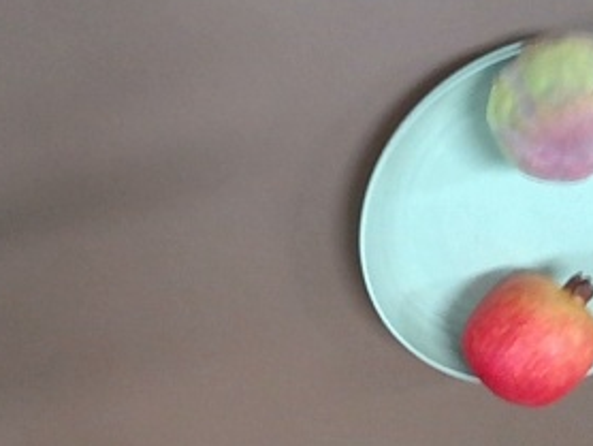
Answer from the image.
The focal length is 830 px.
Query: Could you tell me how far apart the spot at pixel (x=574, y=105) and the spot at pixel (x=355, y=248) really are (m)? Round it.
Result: 0.16 meters.
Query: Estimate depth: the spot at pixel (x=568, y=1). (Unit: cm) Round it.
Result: 47 centimeters.
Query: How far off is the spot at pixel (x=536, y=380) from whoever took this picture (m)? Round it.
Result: 0.50 meters.
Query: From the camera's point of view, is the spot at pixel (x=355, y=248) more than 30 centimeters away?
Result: Yep.
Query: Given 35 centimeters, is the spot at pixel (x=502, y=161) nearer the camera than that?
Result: Nope.
